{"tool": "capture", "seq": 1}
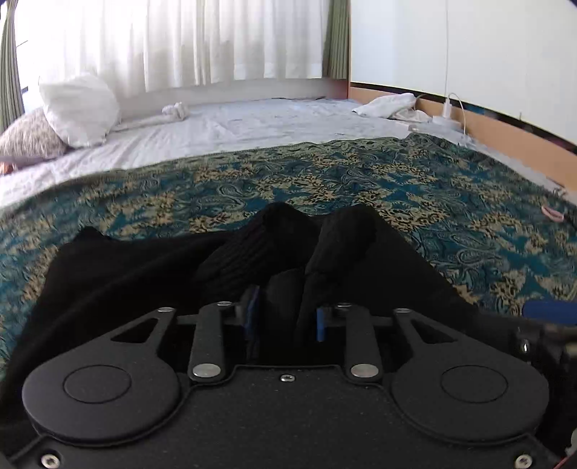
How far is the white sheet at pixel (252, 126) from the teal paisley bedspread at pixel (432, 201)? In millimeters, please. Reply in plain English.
It's about 643 millimetres.
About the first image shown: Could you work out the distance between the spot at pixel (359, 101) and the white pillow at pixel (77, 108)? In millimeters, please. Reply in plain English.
It's about 1475 millimetres.
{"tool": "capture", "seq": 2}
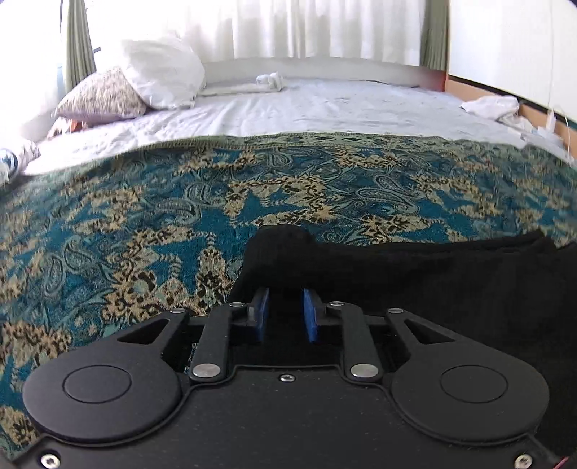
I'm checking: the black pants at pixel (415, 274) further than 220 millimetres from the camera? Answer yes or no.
No.
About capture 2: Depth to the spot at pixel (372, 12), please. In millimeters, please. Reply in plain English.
About 1142 millimetres.
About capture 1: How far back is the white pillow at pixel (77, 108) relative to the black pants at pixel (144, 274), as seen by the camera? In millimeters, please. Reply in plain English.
by 561 millimetres
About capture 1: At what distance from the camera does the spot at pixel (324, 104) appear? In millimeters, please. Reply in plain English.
1354 millimetres, roughly.
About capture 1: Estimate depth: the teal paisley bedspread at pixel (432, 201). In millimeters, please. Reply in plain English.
363 millimetres or so.
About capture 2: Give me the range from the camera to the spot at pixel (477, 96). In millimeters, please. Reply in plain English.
About 1007 millimetres from the camera.
